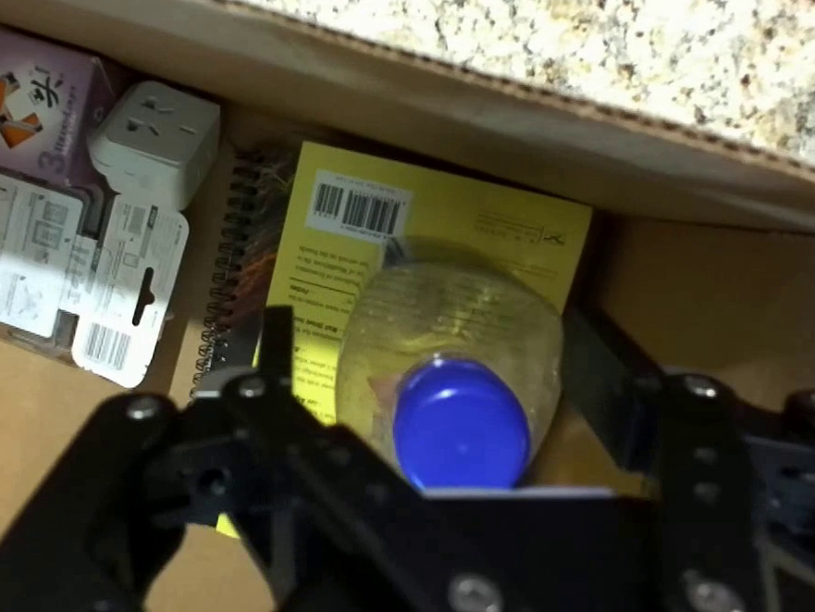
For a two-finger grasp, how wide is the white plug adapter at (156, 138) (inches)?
about 2.2 inches
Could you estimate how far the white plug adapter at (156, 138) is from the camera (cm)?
about 32.7 centimeters
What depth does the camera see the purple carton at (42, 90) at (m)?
about 0.320 meters
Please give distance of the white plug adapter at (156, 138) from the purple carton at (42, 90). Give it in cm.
about 5.7 centimeters
